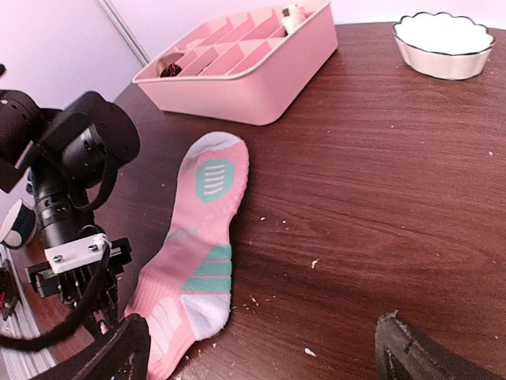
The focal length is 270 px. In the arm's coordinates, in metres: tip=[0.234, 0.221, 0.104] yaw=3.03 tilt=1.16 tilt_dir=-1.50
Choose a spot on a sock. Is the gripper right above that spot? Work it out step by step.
Sock: at (182, 296)
Spot straight below the gripper: (315, 351)
Gap right in the image: about -0.102 m
Gap up in the image: about 0.048 m
Image right, in the arm's axes = (cos(yaw), sin(yaw)) = (cos(3.03), sin(3.03)) = (-0.994, 0.111)
Image up, in the arm's axes = (-sin(yaw), cos(yaw)) = (-0.111, -0.994)
Move = gap right * image right + gap up * image up = -0.102 * (-0.994, 0.111) + 0.048 * (-0.111, -0.994) = (0.096, -0.059) m
Target = tip + move = (0.234, 0.221) + (0.096, -0.059) = (0.330, 0.162) m
Distance to move = sqrt(0.096^2 + (-0.059)^2) = 0.113 m
Lined up (within 0.02 m)? 0.113 >= 0.02, so no
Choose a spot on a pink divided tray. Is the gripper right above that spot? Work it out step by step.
Pink divided tray: at (245, 71)
Spot straight below the gripper: (315, 351)
Gap right in the image: about -0.015 m
Gap up in the image: about 0.239 m
Image right, in the arm's axes = (cos(yaw), sin(yaw)) = (cos(3.03), sin(3.03)) = (-0.994, 0.111)
Image up, in the arm's axes = (-sin(yaw), cos(yaw)) = (-0.111, -0.994)
Move = gap right * image right + gap up * image up = -0.015 * (-0.994, 0.111) + 0.239 * (-0.111, -0.994) = (-0.012, -0.239) m
Target = tip + move = (0.234, 0.221) + (-0.012, -0.239) = (0.222, -0.018) m
Distance to move = sqrt((-0.012)^2 + (-0.239)^2) = 0.239 m
Lined up (within 0.02 m)? 0.239 >= 0.02, so no
